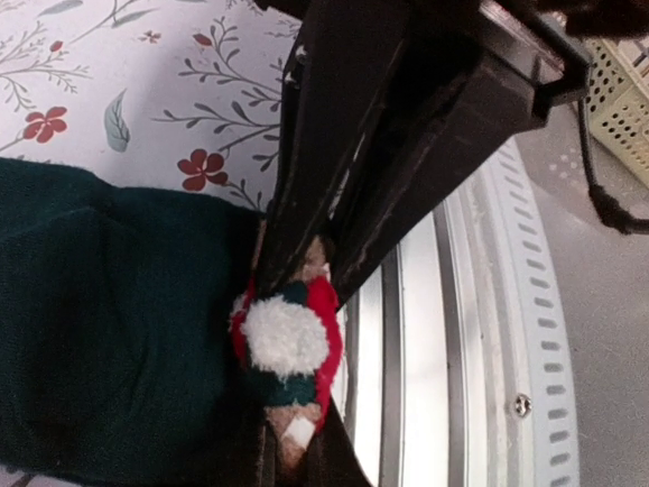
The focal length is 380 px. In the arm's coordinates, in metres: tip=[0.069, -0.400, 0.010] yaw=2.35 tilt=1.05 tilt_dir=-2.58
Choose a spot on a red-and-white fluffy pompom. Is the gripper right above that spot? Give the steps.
Red-and-white fluffy pompom: pixel (285, 336)
Going straight down, the gripper lands at: (281, 407)
Error right in the image ≈ -0.011 m
Error up in the image ≈ 0.013 m
Image right, in the arm's axes = (cos(yaw), sin(yaw)) = (cos(2.35), sin(2.35)) = (-0.703, 0.711)
Image up, in the arm's axes = (-sin(yaw), cos(yaw)) = (-0.711, -0.703)
Move = error right · image right + error up · image up = -0.011 · (-0.703, 0.711) + 0.013 · (-0.711, -0.703) = (-0.002, -0.017) m
New position = tip + move = (0.069, -0.400) + (-0.002, -0.017) = (0.067, -0.417) m
Length of the move = √((-0.002)² + (-0.017)²) = 0.017 m
Lined up (within 0.02 m)? 0.017 < 0.02, so yes
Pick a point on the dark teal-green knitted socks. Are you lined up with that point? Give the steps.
Dark teal-green knitted socks: pixel (70, 320)
Going straight down, the gripper lands at: (281, 407)
Error right in the image ≈ -0.058 m
Error up in the image ≈ 0.012 m
Image right, in the arm's axes = (cos(yaw), sin(yaw)) = (cos(2.35), sin(2.35)) = (-0.703, 0.711)
Image up, in the arm's axes = (-sin(yaw), cos(yaw)) = (-0.711, -0.703)
Move = error right · image right + error up · image up = -0.058 · (-0.703, 0.711) + 0.012 · (-0.711, -0.703) = (0.032, -0.050) m
New position = tip + move = (0.069, -0.400) + (0.032, -0.050) = (0.101, -0.450) m
Length of the move = √(0.032² + (-0.050)²) = 0.059 m
Lined up (within 0.02 m)? 0.059 ≥ 0.02, so no
